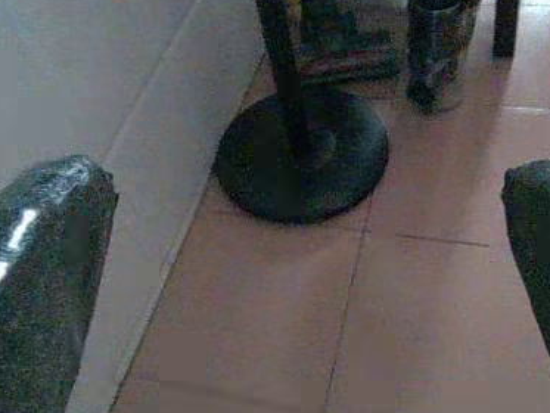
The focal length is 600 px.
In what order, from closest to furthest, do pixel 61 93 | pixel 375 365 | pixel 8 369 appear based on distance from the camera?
pixel 8 369
pixel 61 93
pixel 375 365

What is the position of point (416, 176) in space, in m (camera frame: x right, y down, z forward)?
(0.217, -0.046, 0.905)

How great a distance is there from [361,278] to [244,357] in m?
0.193

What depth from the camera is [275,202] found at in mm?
901

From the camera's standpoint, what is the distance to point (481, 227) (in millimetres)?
839

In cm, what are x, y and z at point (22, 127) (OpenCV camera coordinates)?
(-24.0, -7.6, 57.9)

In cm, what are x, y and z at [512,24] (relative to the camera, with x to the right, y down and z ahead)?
(39.2, -30.0, 95.0)

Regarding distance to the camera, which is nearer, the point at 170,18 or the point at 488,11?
the point at 170,18

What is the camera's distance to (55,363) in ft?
0.255

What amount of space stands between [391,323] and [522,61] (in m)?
0.518

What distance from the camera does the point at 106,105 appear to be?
2.292ft

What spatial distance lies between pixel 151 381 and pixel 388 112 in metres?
0.550

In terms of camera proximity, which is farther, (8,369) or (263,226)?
(263,226)

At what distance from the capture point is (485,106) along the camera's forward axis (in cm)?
95.1

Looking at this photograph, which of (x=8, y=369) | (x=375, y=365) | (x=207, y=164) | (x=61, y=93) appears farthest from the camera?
(x=207, y=164)

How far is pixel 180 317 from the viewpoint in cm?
87.0

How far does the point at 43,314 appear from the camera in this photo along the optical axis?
7.4 cm

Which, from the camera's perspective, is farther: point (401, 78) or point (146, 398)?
point (401, 78)

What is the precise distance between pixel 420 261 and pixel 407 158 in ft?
0.580

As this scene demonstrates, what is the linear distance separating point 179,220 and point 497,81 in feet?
1.866

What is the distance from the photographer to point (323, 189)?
894 millimetres

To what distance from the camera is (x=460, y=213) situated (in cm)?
85.6

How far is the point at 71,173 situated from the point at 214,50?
0.874 meters
